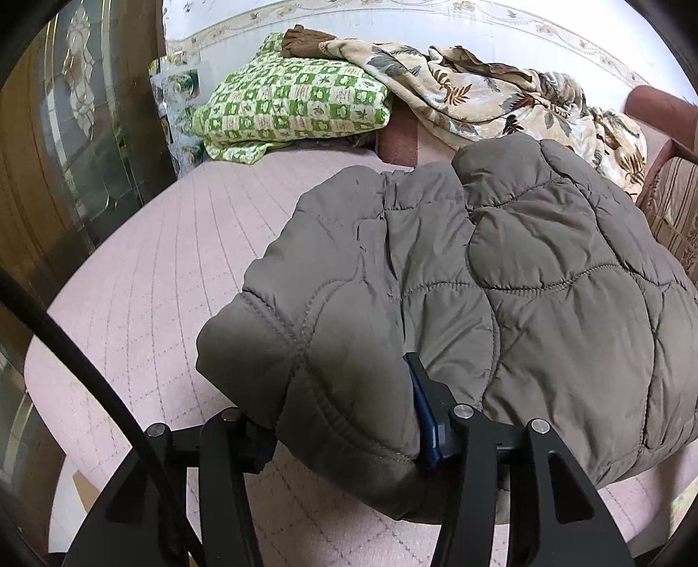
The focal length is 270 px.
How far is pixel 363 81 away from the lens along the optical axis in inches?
17.27

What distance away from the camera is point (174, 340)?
8.12 inches

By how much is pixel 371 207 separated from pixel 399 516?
18.5 cm

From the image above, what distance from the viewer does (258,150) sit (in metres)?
0.564

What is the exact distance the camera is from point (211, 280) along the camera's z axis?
0.266 metres

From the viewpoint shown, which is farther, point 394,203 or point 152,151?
point 152,151

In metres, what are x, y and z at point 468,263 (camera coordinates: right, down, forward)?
(0.066, -0.016, 0.137)

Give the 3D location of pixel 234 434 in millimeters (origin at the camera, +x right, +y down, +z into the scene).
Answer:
(-33, 42, 66)

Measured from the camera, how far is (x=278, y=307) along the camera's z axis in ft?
0.292

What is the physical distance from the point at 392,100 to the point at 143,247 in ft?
1.929

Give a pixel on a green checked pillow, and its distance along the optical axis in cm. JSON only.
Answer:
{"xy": [297, 105], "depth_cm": 47.9}

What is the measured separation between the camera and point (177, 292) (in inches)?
9.98

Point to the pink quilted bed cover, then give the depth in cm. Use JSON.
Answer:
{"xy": [144, 279], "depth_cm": 27.4}

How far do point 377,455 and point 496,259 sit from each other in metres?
0.116

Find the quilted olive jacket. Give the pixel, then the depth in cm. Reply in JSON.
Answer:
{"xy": [502, 271], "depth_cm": 12.5}

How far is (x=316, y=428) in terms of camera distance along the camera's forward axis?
0.074 meters

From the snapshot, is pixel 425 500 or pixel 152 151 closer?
pixel 425 500

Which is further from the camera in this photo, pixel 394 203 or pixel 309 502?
pixel 394 203

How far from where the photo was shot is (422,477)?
6.6cm

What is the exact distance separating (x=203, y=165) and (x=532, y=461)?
0.827 m
